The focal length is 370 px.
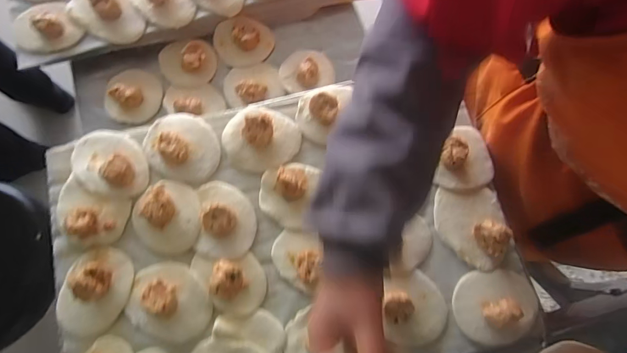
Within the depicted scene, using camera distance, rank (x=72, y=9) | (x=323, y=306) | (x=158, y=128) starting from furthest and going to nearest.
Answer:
(x=72, y=9) → (x=158, y=128) → (x=323, y=306)

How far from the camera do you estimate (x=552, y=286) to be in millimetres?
755

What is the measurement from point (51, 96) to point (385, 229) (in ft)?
4.872

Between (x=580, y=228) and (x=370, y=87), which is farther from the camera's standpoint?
(x=580, y=228)

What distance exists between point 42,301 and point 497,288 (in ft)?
2.622

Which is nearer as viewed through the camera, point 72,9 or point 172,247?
point 172,247

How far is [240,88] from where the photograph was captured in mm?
577

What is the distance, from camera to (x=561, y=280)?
73.4 centimetres

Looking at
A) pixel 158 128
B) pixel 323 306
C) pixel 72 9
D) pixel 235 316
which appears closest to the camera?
pixel 323 306

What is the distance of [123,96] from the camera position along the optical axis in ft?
1.867

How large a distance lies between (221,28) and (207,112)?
159mm

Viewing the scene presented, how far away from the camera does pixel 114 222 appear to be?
1.593ft

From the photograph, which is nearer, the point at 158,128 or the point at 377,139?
the point at 377,139

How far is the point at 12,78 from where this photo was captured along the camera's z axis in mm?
1205

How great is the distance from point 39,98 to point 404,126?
4.868 feet

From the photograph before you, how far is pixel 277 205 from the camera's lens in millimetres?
492

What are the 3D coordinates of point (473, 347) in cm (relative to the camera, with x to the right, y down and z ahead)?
(19.9, 21.3, 45.9)

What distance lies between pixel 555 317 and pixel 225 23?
0.738 metres

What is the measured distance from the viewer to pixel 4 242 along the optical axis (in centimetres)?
70.3

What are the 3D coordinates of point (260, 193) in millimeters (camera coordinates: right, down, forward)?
(-70, 23, 494)

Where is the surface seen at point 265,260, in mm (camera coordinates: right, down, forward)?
(-63, 111, 487)

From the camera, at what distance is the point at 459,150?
500 mm

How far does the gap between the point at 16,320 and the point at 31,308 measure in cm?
2.7
